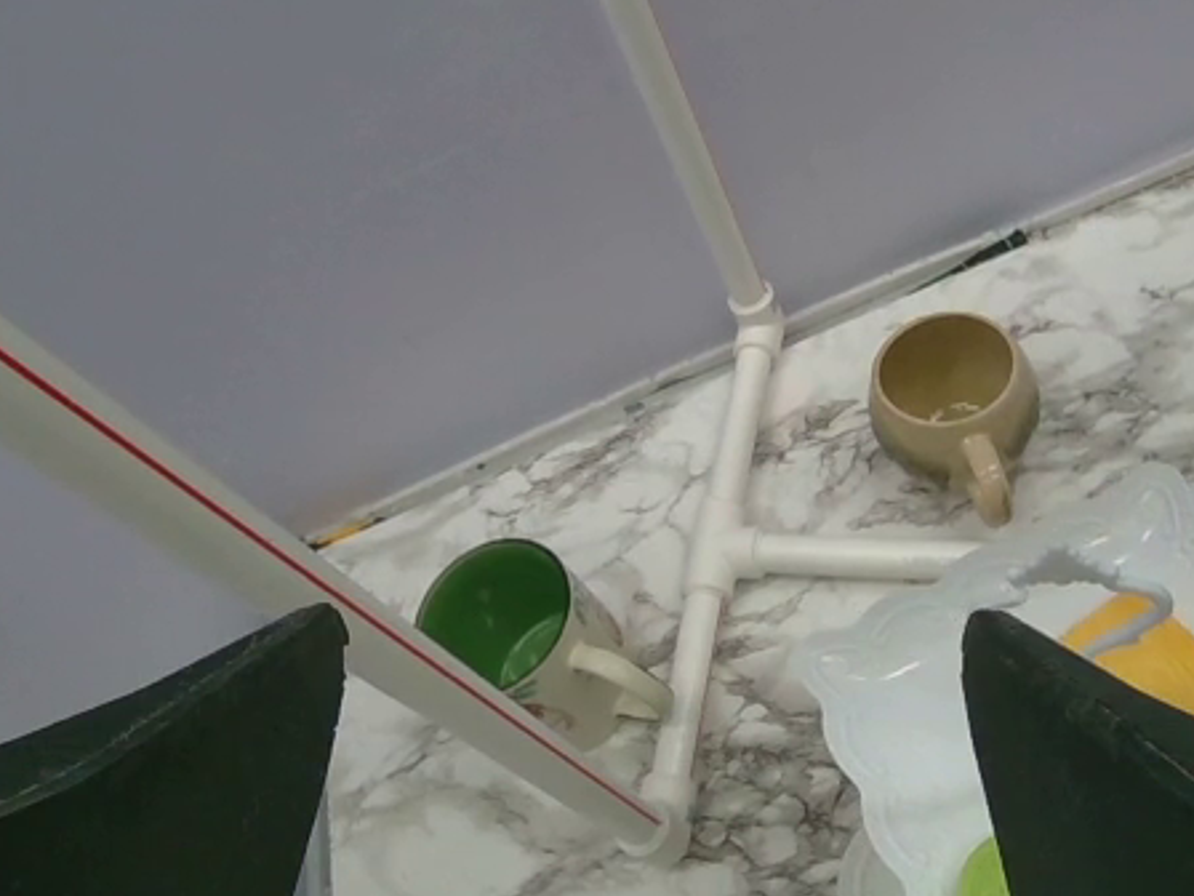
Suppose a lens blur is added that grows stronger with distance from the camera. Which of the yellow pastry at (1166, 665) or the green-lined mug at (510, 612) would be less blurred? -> The yellow pastry.
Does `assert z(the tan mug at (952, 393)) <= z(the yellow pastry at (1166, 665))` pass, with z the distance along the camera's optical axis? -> No.
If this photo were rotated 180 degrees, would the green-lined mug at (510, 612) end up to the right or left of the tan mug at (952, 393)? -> Right.
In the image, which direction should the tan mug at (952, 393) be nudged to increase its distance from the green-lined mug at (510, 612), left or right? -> Right.
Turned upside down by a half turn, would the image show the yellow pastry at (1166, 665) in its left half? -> Yes.
